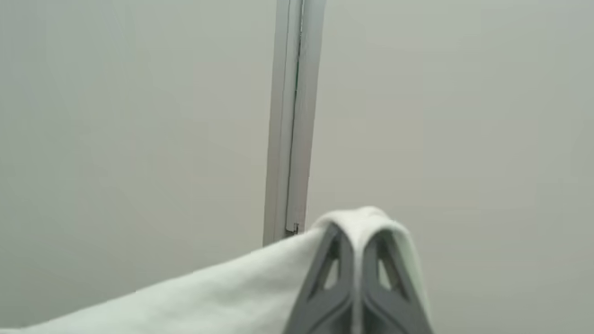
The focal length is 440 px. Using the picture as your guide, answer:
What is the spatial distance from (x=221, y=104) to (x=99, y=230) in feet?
1.00

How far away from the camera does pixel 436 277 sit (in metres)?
0.69

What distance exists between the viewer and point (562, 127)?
24.38 inches

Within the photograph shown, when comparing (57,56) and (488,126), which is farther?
(57,56)

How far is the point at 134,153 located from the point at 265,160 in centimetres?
21.3

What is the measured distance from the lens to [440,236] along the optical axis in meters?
0.68

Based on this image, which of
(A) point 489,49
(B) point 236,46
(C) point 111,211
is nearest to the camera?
(A) point 489,49

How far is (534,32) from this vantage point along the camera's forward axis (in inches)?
24.12

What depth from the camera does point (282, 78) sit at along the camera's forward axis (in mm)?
692

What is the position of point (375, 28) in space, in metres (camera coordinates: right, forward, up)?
(0.117, 0.661, 0.206)

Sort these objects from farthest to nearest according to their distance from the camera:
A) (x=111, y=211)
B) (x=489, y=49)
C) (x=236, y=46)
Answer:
(x=111, y=211) > (x=236, y=46) > (x=489, y=49)

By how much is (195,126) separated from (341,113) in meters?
0.23

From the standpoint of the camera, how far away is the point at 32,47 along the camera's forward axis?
762 mm

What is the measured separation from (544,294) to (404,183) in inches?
11.69

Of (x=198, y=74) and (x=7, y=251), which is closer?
(x=198, y=74)

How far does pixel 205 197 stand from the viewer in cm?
74.6

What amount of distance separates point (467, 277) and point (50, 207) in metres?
0.71

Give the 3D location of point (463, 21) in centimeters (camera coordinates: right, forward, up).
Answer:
(24.2, 63.2, 21.4)

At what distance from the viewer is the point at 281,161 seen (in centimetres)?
71.5

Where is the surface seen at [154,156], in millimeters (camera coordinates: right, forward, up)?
(-226, 751, 15)

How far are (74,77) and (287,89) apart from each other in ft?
1.11

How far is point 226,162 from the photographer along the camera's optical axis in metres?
0.73

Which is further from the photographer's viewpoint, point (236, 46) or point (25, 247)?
point (25, 247)
